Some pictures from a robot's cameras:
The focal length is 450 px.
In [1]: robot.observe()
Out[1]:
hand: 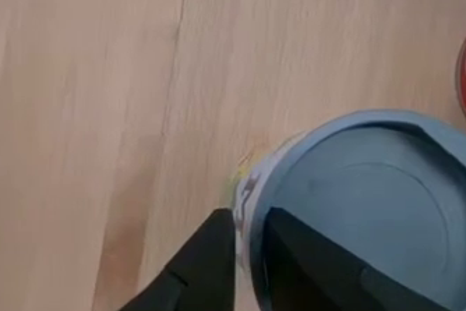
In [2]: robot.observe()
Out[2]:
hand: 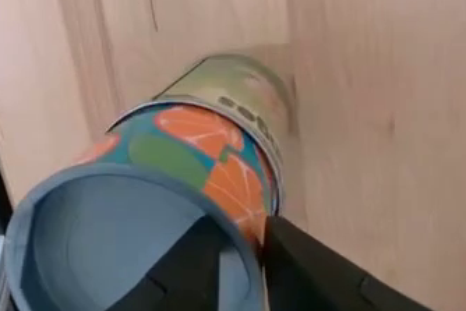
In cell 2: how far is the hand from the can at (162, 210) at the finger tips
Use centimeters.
approximately 2.2 cm
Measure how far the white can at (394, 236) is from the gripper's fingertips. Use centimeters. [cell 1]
approximately 3.3 cm
